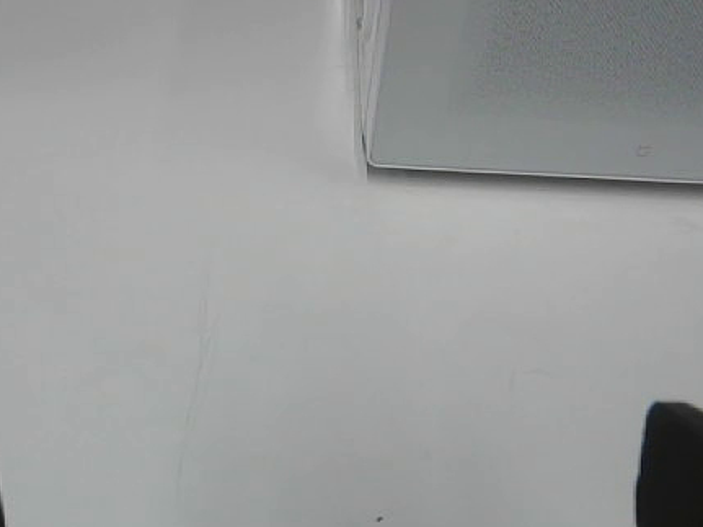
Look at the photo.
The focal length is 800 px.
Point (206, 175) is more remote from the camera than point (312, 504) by 6.8in.
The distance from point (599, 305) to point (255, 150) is 10.2in.
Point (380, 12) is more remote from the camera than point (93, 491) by 4.0in.
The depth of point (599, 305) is 19.1in.
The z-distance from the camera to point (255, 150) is 22.9in.
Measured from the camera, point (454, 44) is 19.2in away.
